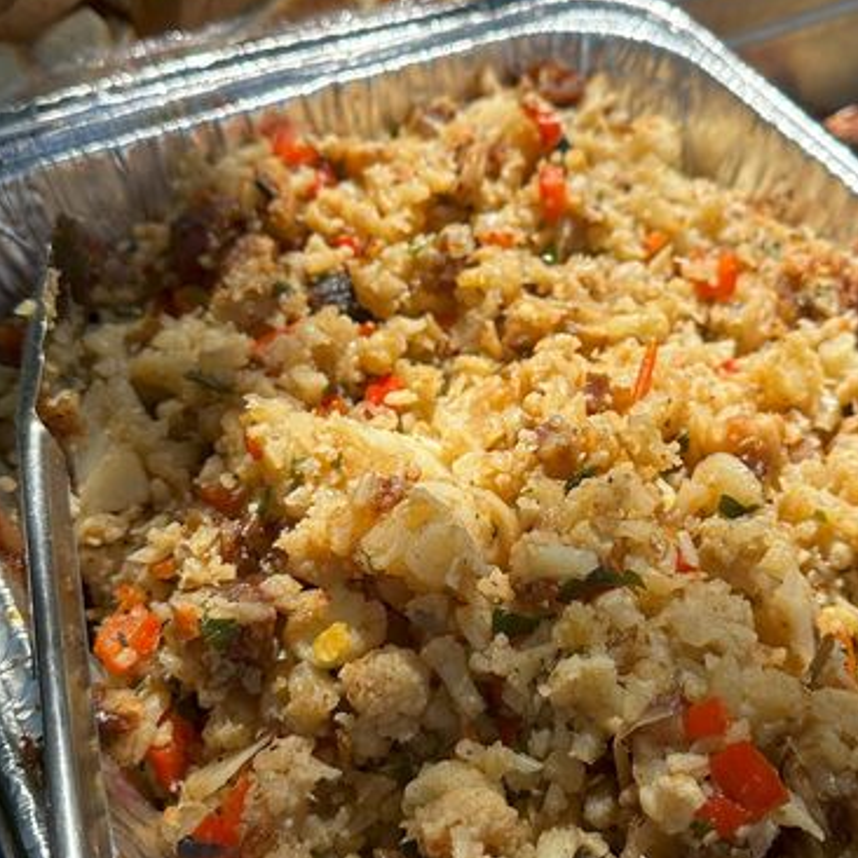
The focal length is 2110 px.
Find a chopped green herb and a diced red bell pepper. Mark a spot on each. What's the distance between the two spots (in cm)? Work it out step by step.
Chopped green herb: pixel (598, 582), depth ≈ 54.6 cm
Diced red bell pepper: pixel (219, 831), depth ≈ 52.3 cm
Difference across the image ≈ 11.1 cm
Depth difference = 54.6 - 52.3 = 2.3 cm
Distance = √(difference across the image² + depth difference²) = √(11.1² + 2.3²) = 11.3 cm
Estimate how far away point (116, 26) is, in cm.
85.5
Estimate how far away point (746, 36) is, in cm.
89.4
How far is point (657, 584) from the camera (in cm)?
54.9
